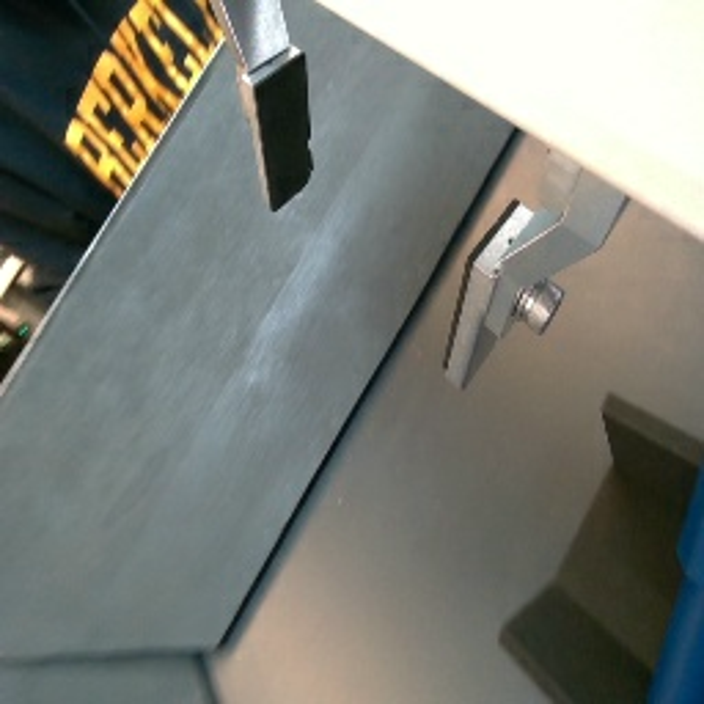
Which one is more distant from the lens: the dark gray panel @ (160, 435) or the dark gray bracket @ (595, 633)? dark gray panel
